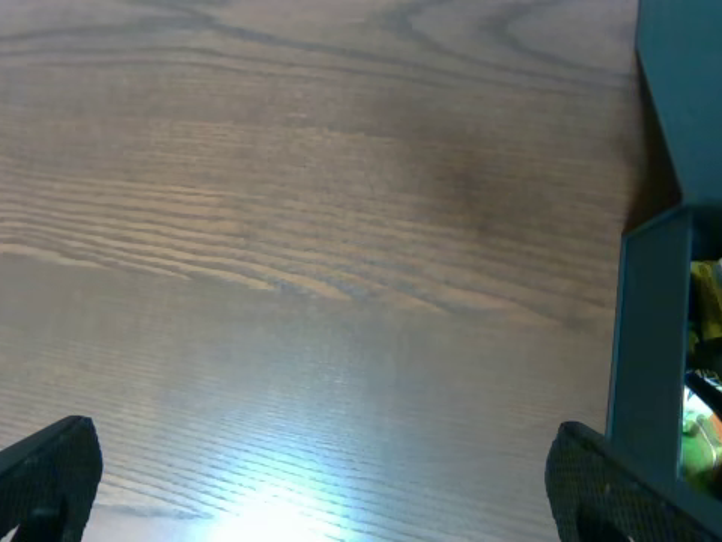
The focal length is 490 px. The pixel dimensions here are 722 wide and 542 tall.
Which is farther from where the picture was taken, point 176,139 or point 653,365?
point 176,139

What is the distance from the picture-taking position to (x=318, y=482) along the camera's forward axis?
370 millimetres

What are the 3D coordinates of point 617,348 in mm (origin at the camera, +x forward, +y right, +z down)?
(374, 187, 57)

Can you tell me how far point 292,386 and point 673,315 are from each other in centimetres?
26.2

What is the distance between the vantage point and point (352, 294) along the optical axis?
1.293 feet

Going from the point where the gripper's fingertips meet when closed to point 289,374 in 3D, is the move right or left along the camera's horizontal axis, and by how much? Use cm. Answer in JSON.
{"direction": "left", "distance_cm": 4.8}

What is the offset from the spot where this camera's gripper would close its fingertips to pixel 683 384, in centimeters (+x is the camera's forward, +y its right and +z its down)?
(19.9, 19.3, 3.1)

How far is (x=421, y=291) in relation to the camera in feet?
1.29

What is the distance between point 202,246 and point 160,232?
0.136ft

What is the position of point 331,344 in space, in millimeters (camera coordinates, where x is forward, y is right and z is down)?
(388, -24, 58)

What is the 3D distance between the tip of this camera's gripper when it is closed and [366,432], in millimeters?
294

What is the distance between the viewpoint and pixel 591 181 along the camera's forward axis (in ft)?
1.31

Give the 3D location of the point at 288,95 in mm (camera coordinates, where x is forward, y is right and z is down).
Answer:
(429, -65, -155)

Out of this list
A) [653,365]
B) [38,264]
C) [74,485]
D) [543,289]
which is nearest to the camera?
[74,485]

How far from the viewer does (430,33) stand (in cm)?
43.2

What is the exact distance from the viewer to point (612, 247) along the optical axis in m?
0.39

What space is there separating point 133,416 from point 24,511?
13.93 inches

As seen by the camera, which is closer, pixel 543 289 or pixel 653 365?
pixel 653 365

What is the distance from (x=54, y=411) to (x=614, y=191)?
0.49 m

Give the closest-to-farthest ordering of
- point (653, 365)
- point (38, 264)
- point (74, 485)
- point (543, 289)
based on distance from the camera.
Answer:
point (74, 485) → point (653, 365) → point (543, 289) → point (38, 264)

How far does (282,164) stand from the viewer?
16.44 inches

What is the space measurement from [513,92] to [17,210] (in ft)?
1.49

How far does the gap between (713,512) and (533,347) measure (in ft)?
1.07

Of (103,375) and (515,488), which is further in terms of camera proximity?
(103,375)

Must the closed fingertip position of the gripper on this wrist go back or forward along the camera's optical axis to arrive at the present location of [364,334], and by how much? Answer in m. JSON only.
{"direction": "forward", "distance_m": 0.293}

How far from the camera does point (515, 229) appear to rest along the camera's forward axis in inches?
15.63

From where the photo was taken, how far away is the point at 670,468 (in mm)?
290
